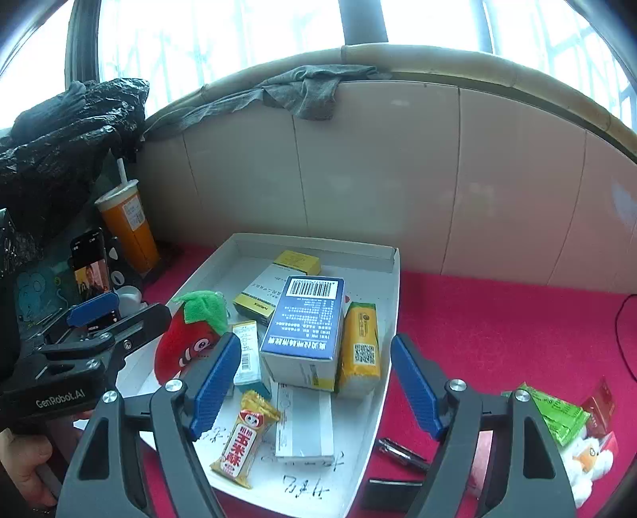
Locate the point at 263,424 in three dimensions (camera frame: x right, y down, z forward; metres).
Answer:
(-0.039, 0.116, 0.156)

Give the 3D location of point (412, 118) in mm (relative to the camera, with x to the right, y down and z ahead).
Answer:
(107, -166, 217)

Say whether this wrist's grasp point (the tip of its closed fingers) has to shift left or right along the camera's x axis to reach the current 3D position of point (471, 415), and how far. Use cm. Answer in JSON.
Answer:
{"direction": "right", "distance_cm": 4.7}

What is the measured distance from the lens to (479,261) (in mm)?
286

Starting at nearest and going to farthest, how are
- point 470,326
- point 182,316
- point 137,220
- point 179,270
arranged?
1. point 182,316
2. point 470,326
3. point 137,220
4. point 179,270

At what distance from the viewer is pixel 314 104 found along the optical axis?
0.723 ft

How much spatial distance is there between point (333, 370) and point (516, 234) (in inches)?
11.48

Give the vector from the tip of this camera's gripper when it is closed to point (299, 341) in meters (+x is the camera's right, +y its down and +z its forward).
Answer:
(-0.011, 0.011, 0.030)

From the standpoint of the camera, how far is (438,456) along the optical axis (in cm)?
4.6

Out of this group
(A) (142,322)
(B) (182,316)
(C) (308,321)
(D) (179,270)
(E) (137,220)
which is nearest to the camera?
(A) (142,322)

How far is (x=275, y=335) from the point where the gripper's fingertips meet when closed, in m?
0.046

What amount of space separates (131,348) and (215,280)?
252 millimetres

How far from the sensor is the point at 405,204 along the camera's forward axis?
28.2cm

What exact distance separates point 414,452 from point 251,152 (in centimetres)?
38.5

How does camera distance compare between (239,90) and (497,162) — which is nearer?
(497,162)

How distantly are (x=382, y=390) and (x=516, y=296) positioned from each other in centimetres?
25.3

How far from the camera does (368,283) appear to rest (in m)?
0.313

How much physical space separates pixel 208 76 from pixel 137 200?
0.238 metres

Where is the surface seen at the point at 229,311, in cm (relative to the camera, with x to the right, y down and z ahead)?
(-11.0, 5.2, 29.9)

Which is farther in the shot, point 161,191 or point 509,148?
point 161,191

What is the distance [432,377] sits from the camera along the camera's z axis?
7.7 cm

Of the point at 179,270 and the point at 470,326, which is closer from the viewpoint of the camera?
the point at 470,326

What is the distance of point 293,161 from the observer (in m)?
0.294

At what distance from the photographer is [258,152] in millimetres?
299

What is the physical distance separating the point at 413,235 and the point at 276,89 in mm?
256

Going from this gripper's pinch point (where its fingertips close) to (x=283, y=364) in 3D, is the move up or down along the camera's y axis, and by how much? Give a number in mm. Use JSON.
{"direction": "down", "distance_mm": 29}

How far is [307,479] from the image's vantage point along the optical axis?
5.61 inches
